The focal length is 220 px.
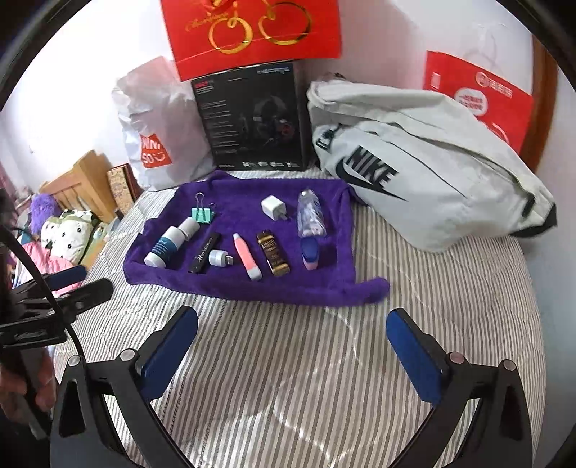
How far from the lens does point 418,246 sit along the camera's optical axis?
0.944 ft

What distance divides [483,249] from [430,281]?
0.146 meters

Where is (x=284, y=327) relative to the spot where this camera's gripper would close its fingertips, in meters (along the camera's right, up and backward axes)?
(-0.010, -0.060, -0.118)

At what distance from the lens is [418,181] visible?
23.5 centimetres

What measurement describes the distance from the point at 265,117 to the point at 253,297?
318 mm

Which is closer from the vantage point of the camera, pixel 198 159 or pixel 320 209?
pixel 320 209

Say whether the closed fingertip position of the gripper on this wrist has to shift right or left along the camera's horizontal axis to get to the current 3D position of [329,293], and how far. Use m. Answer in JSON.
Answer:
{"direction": "right", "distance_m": 0.038}

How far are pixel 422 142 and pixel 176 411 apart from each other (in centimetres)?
45.1

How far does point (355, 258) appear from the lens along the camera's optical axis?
0.976 feet

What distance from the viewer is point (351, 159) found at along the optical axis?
31.8 centimetres

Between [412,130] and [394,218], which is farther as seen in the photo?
[394,218]

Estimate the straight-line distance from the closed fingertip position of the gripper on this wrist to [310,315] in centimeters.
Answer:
13.4

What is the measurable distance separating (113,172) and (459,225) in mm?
1063

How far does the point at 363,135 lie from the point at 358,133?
13mm

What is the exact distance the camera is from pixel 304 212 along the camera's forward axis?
31.3cm

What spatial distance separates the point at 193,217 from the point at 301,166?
0.778ft

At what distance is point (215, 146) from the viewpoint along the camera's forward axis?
1.416ft

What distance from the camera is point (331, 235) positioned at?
32.0 cm

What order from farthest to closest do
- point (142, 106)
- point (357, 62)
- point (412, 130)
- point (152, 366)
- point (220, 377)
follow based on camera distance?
point (357, 62) > point (142, 106) > point (412, 130) > point (220, 377) > point (152, 366)

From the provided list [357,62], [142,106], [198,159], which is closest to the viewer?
[142,106]

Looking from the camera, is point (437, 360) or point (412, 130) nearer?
point (437, 360)

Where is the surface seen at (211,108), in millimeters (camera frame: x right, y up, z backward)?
(-160, 270, -358)

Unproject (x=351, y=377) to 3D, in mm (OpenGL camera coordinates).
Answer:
(62, -142, -200)

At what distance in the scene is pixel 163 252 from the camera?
295 mm

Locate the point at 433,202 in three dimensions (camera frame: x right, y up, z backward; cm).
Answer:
(17.1, 5.1, -22.7)

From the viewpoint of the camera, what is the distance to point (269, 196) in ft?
1.267

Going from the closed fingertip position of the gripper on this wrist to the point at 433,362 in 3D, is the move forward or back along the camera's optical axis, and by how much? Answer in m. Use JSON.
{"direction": "back", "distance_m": 0.068}
